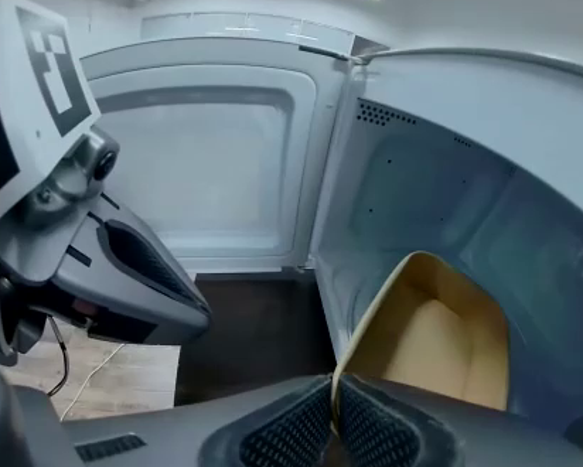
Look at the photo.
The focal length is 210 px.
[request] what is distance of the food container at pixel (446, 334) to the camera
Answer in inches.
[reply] Its depth is about 5.5 inches.
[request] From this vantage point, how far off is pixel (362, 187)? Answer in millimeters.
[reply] 214 millimeters.
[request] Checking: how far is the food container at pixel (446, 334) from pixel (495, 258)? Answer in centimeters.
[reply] It's about 18.2 centimeters.
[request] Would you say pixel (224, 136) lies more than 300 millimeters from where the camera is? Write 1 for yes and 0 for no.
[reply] 0
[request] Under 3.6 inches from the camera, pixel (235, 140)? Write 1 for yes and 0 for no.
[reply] 0
